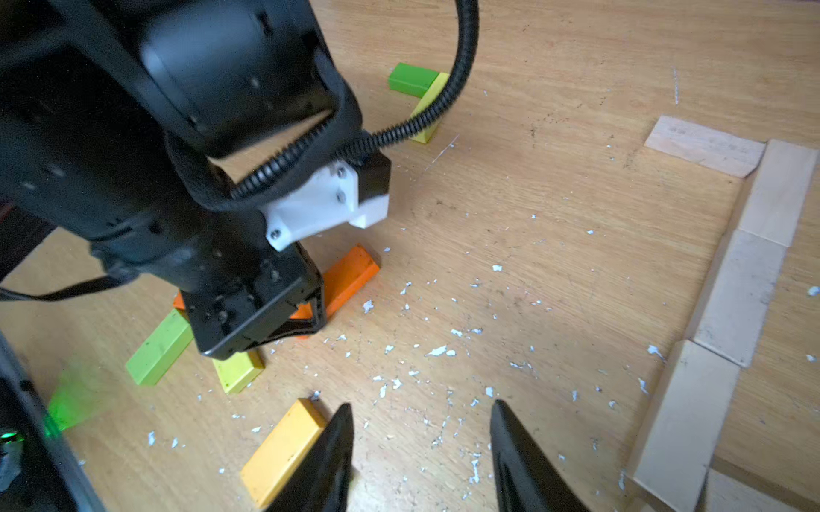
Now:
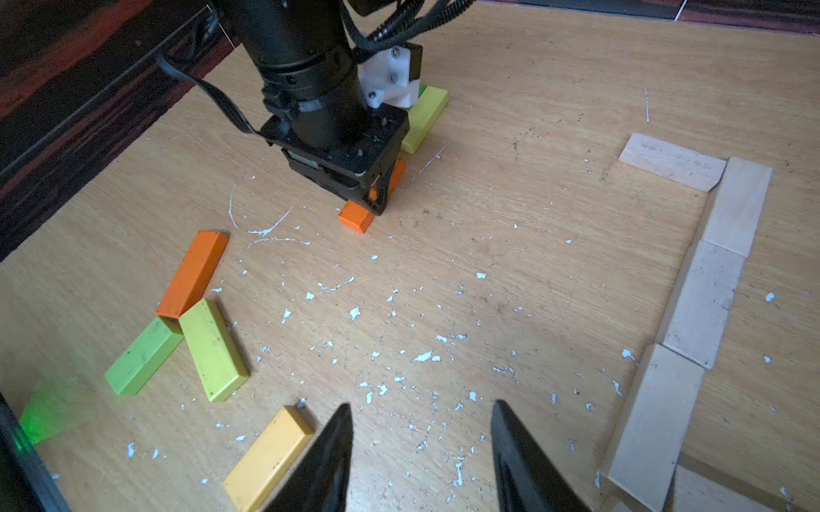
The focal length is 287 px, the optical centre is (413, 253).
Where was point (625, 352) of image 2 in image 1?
[652, 348]
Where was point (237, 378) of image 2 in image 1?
[252, 370]
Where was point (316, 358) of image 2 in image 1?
[329, 351]
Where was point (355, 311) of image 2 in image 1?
[368, 304]
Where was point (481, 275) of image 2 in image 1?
[497, 268]
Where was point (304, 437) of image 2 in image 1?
[318, 429]
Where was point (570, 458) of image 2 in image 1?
[592, 458]
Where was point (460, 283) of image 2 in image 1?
[475, 275]
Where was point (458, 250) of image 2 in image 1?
[473, 241]
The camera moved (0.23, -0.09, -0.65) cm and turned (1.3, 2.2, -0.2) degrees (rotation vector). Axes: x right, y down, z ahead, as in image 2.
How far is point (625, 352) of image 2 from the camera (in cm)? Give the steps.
In image 1: (652, 348)
Lens distortion: small
Without the rotation = (652, 348) rotated by (-1.3, -2.2, 0.2) degrees = (635, 353)
Shift in x = 635 - 625 = 10 px
Pixels from centre = 635 - 413 = 222 px
Depth = (focal length · move right - pixels from centre · move ahead) / shift = (287 · 0.23 - 222 · (-0.65)) / 10 = (66.01 - (-144.3)) / 10 = 210.31 / 10 = 21.0 cm
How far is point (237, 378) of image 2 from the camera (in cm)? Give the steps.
In image 1: (252, 370)
Lens distortion: small, but non-square pixels can throw off triangulation
Depth ≈ 23.9 cm
